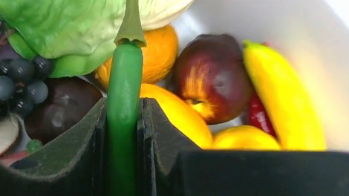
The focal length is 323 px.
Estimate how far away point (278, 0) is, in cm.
24.7
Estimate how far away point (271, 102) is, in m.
0.27
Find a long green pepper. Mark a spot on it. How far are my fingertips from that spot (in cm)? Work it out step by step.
Where the fingertips would meet: at (125, 103), depth ≈ 14.9 cm
Long green pepper: at (126, 70), depth ≈ 12.6 cm
Ahead = object depth - fingertip depth = 12.6 - 14.9 = -2.3 cm
Right of the fingertips ≈ 0.2 cm
Down from the fingertips ≈ -1.5 cm
Distance = sqrt(ahead^2 + right^2 + down^2) = sqrt((-2.3)^2 + 0.2^2 + (-1.5)^2) = 2.8 cm
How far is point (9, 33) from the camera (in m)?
0.25
